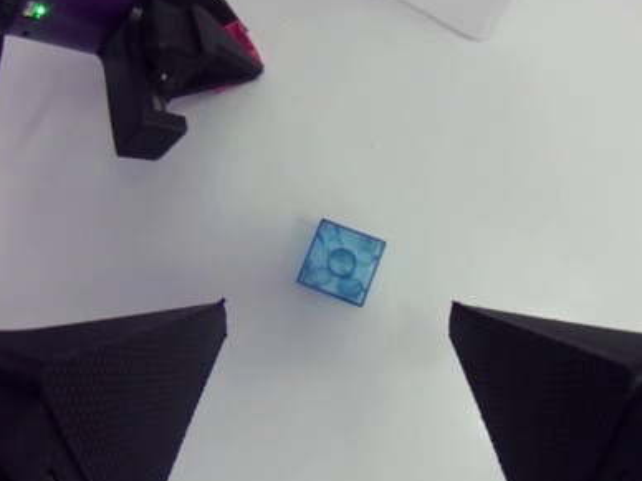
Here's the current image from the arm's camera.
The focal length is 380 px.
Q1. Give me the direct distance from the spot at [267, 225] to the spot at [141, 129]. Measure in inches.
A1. 3.7

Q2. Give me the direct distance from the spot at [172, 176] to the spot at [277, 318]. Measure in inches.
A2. 4.0

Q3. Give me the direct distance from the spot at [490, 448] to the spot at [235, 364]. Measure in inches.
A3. 5.6

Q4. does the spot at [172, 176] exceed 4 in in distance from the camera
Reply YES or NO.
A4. YES

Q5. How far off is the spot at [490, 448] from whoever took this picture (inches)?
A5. 6.5

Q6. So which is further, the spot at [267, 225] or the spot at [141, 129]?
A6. spot at [267, 225]

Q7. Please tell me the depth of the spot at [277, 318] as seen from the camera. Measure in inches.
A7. 7.4

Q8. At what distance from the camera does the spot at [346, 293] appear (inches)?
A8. 6.5

